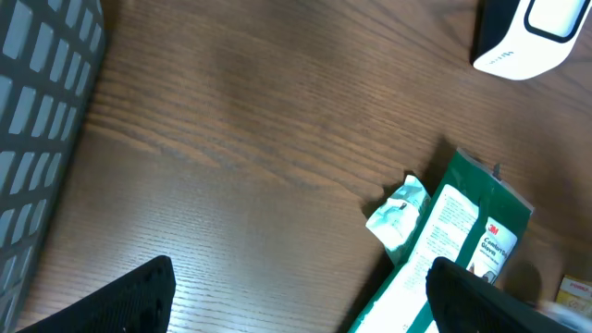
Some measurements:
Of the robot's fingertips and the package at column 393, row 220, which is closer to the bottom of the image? the robot's fingertips
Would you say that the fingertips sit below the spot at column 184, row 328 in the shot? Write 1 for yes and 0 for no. 0
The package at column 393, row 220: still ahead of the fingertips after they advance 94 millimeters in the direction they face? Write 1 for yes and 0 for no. 1
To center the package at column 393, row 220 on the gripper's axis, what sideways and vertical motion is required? 10.4 centimeters to the right / 12.1 centimeters down
